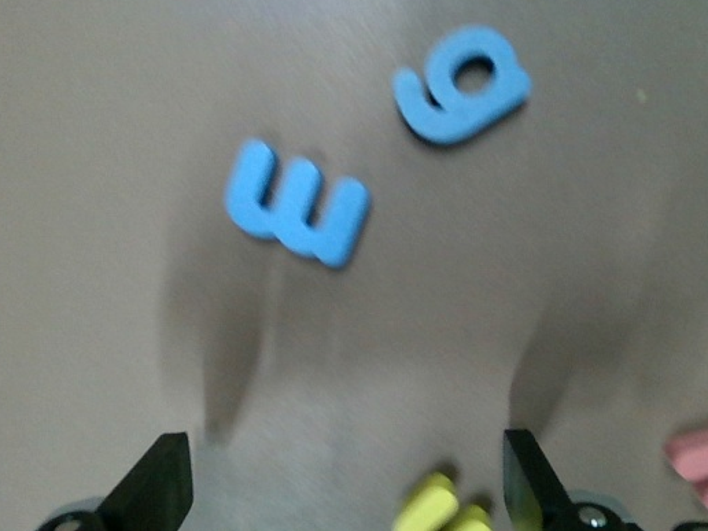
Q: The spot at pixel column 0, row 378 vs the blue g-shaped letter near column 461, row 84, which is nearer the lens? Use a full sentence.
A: Between the spot at pixel column 0, row 378 and the blue g-shaped letter near column 461, row 84, the one more in the foreground is the blue g-shaped letter near column 461, row 84.
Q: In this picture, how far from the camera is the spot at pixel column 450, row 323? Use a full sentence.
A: The distance between the lens and the spot at pixel column 450, row 323 is 15.4 centimetres.
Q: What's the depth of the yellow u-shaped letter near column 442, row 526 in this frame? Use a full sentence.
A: The picture puts the yellow u-shaped letter near column 442, row 526 at a depth of 16.2 centimetres.
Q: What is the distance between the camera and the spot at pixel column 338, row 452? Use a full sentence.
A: The picture puts the spot at pixel column 338, row 452 at a depth of 16.5 centimetres.
